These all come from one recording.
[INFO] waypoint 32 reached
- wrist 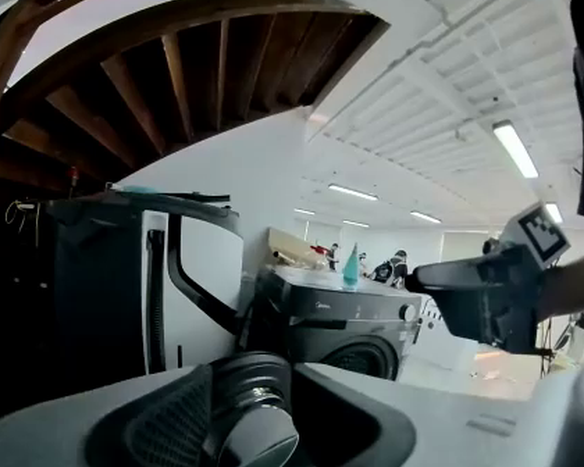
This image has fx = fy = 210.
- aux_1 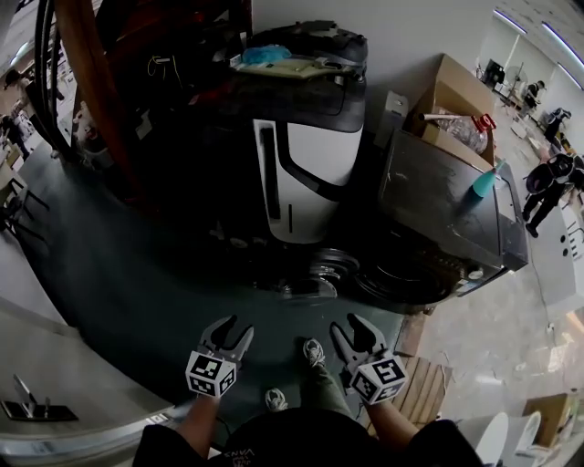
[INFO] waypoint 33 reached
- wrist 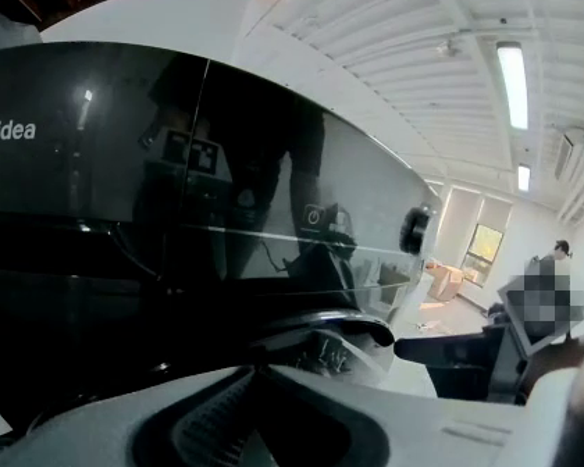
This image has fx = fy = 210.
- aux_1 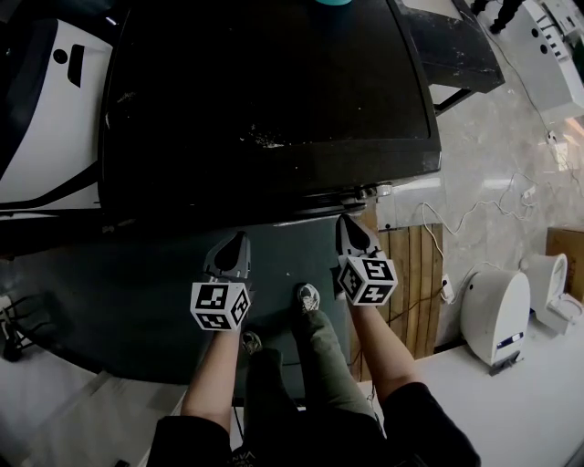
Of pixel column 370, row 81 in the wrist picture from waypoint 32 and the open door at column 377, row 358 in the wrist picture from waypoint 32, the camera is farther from pixel column 370, row 81 in the wrist picture from waypoint 32.
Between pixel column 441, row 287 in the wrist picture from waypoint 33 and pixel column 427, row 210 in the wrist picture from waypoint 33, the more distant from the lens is pixel column 441, row 287 in the wrist picture from waypoint 33.
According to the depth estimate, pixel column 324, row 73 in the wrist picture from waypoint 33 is 2.7m from the camera.
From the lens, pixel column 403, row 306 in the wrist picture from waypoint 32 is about 0.7m away.
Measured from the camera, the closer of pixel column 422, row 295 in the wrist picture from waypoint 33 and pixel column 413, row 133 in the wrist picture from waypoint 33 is pixel column 422, row 295 in the wrist picture from waypoint 33.
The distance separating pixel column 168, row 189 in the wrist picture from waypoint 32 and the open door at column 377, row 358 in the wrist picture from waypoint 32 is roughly 1.9m.
